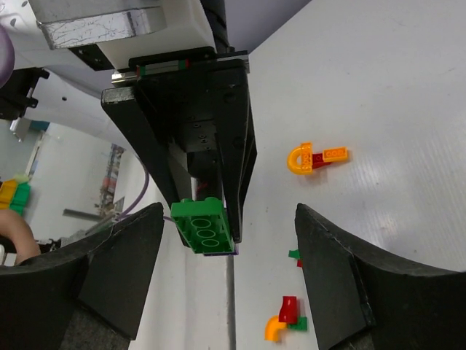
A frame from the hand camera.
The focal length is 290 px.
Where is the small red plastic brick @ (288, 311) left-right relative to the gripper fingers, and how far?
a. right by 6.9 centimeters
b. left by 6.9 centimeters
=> a.
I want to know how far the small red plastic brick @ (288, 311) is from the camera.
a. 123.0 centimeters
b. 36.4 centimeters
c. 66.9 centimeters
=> b.
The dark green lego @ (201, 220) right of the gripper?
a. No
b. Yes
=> a.
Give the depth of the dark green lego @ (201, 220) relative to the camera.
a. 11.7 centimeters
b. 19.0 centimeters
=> b.
